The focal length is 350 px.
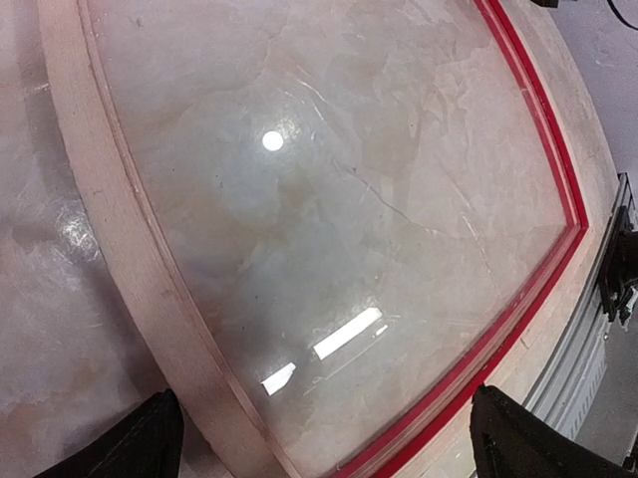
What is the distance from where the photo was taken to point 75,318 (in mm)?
95

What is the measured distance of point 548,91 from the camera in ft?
0.85

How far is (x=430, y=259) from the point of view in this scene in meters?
0.17

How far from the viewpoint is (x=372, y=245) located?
0.505 feet

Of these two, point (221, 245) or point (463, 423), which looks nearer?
point (221, 245)

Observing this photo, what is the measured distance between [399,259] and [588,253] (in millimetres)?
273

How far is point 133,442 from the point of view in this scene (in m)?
0.07

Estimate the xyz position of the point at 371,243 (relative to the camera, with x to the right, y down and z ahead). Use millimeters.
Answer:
(23, 2, 154)

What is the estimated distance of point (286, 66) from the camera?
0.14 meters

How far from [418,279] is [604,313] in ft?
1.04

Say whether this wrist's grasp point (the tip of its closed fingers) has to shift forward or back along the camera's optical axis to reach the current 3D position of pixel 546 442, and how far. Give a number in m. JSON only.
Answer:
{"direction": "back", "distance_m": 0.037}

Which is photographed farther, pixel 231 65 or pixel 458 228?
pixel 458 228

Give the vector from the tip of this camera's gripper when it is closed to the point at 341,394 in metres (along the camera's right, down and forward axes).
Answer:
(0.008, 0.015, 0.044)

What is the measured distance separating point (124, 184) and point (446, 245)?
151mm

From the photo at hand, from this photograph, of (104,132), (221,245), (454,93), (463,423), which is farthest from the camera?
(454,93)

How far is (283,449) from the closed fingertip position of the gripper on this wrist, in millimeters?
47

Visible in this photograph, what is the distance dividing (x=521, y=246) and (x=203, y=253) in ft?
0.67

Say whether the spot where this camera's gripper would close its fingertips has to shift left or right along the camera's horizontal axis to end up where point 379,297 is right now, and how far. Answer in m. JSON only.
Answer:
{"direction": "right", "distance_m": 0.025}

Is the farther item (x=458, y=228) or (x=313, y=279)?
(x=458, y=228)

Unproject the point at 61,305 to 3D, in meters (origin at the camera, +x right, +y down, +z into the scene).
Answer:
(-0.085, 0.022, 0.093)

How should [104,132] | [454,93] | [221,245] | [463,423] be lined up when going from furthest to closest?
[454,93] → [463,423] → [221,245] → [104,132]

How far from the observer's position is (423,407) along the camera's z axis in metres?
0.16

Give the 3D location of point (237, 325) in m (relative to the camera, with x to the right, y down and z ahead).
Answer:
(-0.029, 0.031, 0.122)

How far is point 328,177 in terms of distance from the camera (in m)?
0.15

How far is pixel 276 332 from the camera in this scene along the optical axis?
0.422 ft

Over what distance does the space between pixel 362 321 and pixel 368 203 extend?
52 mm

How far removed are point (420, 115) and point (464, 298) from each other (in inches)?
4.06
